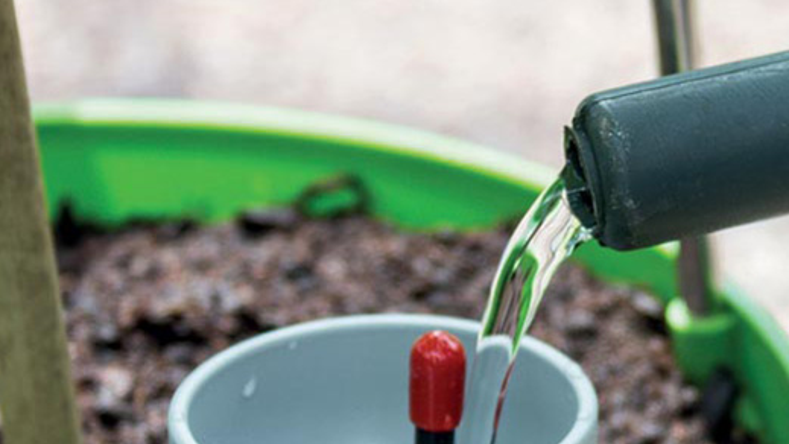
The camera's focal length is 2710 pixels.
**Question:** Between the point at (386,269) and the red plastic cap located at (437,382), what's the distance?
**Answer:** About 202 mm.

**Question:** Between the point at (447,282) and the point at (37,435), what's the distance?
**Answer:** About 162 mm.

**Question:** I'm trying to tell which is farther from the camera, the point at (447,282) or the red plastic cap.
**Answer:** The point at (447,282) is the farther one.

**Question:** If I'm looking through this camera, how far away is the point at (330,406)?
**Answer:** 623 mm or so.

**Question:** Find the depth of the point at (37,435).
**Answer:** I'd estimate 635 mm.

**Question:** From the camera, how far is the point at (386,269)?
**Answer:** Approximately 772 mm.

